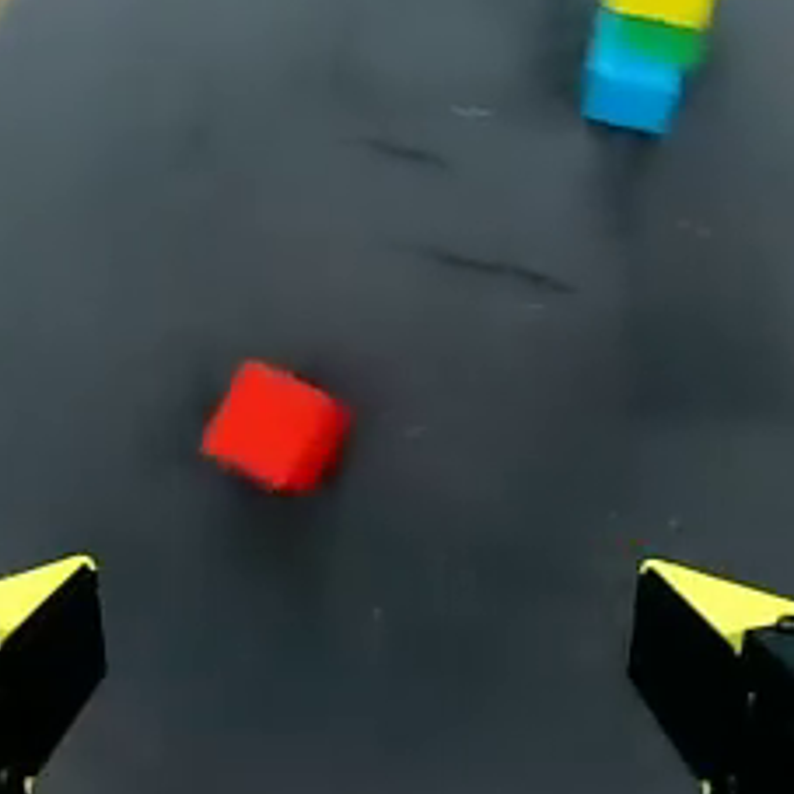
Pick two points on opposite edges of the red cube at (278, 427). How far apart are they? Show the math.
True size ≈ 3.3 cm
Opposite edges: (252, 480), (301, 383)
Size in pixels = √((301 − 252)² + (480 − 383)²) = 109 px
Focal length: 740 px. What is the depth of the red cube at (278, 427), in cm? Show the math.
Distance from the camera = focal length × true size ÷ size in pixels = 740 × 3.3 ÷ 109 = 22.4 cm
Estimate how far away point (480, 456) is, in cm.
23.0
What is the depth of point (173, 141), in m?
0.30
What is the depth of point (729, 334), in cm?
22.5
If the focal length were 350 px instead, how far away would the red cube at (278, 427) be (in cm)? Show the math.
Distance from the camera = focal length × true size ÷ size in pixels = 350 × 3.3 ÷ 109 = 10.6 cm
